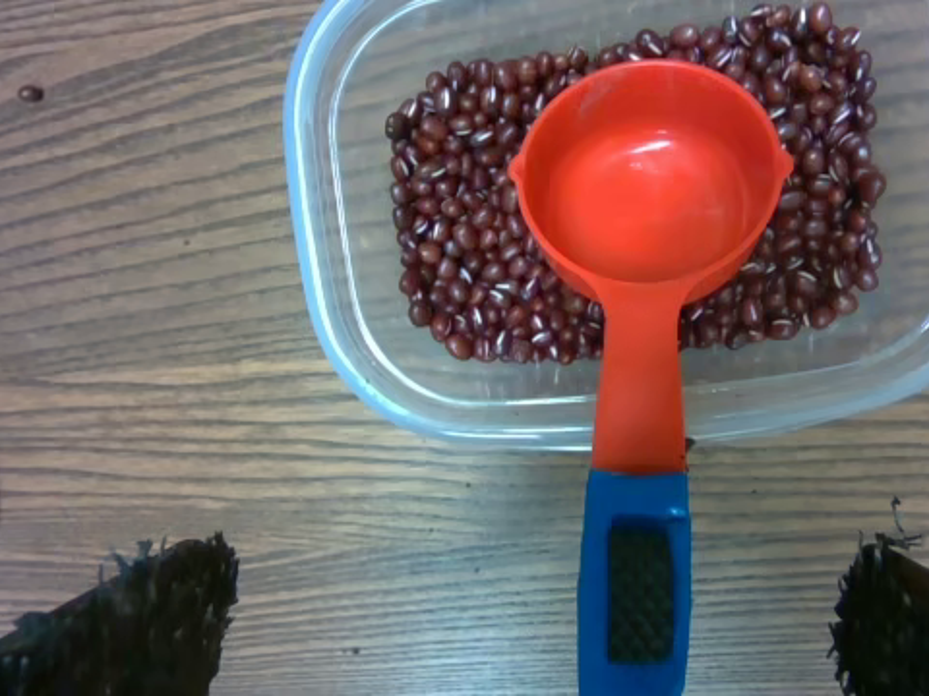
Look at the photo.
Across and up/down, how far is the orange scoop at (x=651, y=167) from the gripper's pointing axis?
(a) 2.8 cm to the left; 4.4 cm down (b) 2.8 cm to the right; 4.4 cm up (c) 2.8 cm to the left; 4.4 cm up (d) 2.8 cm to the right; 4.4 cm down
(b) 2.8 cm to the right; 4.4 cm up

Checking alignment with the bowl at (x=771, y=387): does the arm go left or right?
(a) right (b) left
(a) right

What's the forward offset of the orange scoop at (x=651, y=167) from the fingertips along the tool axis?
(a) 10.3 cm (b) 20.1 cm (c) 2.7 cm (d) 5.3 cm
(a) 10.3 cm

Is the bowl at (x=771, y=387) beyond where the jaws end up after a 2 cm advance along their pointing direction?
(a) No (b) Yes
(b) Yes

